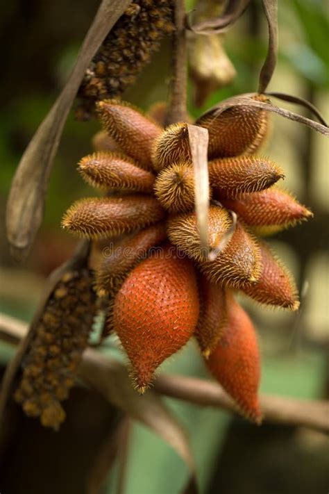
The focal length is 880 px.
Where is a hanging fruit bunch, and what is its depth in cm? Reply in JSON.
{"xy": [173, 250], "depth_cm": 49.9}
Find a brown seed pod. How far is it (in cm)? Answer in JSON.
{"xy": [57, 349], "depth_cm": 55.2}
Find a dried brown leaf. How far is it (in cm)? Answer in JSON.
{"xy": [135, 403], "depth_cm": 61.0}
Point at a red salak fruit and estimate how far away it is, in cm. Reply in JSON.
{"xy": [156, 311], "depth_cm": 46.8}
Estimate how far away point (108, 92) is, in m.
0.538
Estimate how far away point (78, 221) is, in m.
0.494
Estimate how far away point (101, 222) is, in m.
0.496
